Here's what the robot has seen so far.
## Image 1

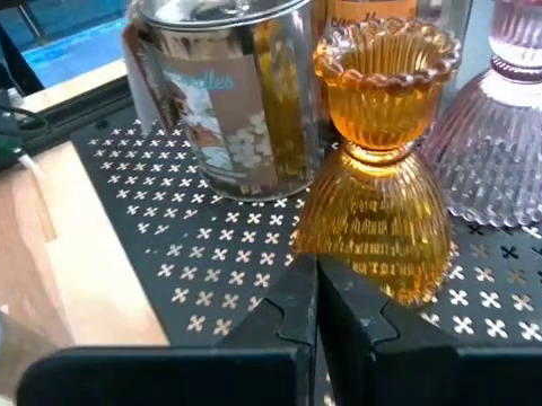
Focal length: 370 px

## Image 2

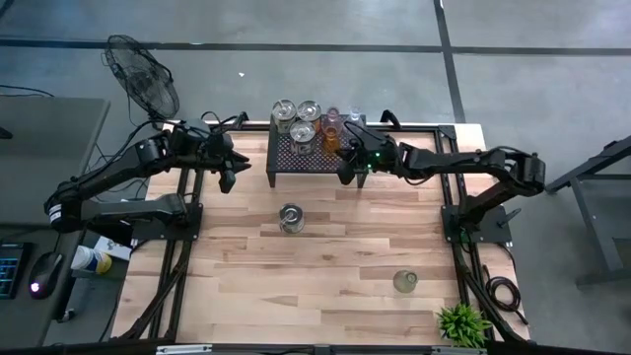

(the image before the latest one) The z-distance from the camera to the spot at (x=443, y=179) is 16.6 centimetres.
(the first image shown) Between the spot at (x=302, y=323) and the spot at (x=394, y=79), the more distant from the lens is the spot at (x=394, y=79).
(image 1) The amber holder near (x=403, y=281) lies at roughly 12.5 centimetres from the camera.
